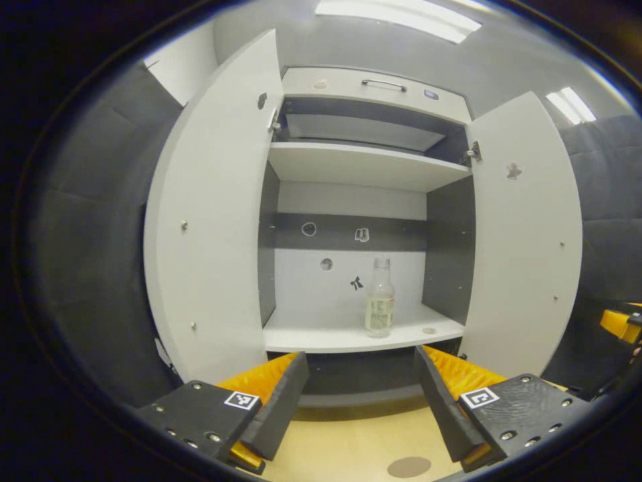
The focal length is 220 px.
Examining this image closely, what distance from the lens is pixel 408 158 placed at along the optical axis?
0.439 metres

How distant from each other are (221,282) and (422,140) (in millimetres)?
741

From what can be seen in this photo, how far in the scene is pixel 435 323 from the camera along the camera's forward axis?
47.5cm

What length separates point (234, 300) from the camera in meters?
0.268

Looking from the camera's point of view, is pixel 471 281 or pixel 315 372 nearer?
pixel 471 281

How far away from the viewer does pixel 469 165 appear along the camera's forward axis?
1.417ft

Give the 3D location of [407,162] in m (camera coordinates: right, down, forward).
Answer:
(0.203, -0.221, 0.458)

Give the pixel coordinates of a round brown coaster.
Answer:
(408, 466)

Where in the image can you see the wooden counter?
[346,449]

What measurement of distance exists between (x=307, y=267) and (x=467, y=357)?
1.788 ft

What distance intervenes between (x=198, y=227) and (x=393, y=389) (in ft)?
2.016

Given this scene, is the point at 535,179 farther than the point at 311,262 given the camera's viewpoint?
No

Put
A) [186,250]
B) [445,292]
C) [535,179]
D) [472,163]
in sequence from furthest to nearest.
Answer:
1. [445,292]
2. [472,163]
3. [535,179]
4. [186,250]

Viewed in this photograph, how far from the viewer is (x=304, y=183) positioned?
67.3 cm

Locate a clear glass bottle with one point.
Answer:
(379,298)

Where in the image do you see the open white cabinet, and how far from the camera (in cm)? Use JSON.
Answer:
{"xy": [365, 167], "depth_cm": 52.3}

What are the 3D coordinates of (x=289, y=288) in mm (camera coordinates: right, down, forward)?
(-102, 168, 661)

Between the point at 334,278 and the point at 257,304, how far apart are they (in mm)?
340

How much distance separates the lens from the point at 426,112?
424 millimetres

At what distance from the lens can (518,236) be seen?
275mm

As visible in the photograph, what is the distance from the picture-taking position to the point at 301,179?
0.642 metres
